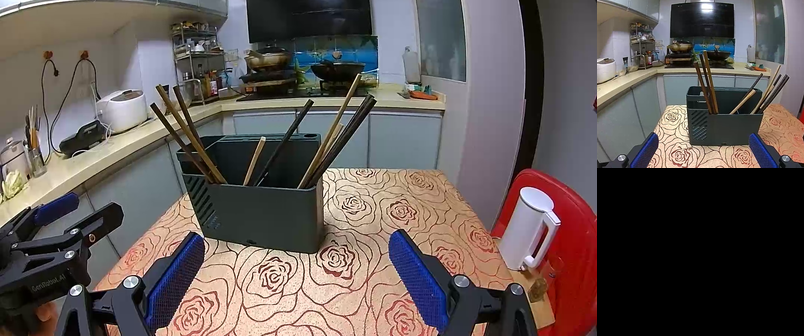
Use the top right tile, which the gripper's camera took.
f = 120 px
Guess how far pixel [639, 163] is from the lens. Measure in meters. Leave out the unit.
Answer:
0.056
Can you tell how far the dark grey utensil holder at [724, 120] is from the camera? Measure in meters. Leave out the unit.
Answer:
0.286
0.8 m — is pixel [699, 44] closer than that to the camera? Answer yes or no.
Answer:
no
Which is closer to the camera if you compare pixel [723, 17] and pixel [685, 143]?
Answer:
pixel [685, 143]
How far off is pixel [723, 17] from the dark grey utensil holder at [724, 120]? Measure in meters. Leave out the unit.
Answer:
1.497
